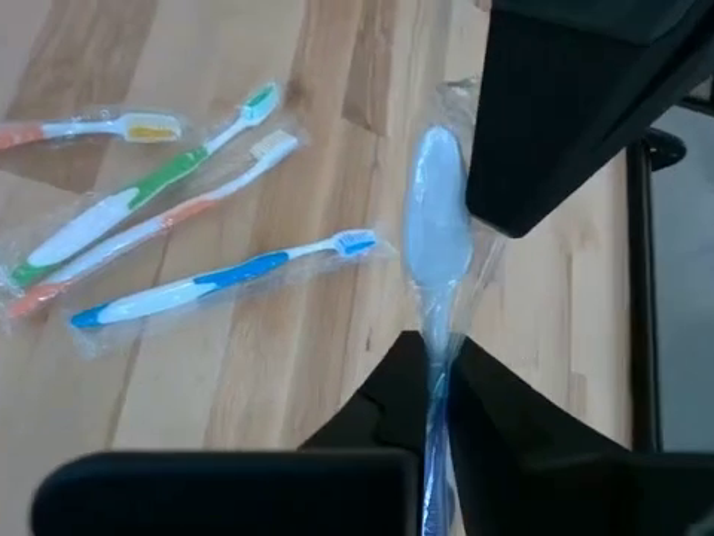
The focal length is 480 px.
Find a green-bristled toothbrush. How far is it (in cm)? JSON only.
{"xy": [118, 206], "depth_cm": 26.0}
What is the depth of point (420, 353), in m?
0.092
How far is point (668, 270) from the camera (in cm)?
247.5
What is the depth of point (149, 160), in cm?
27.7
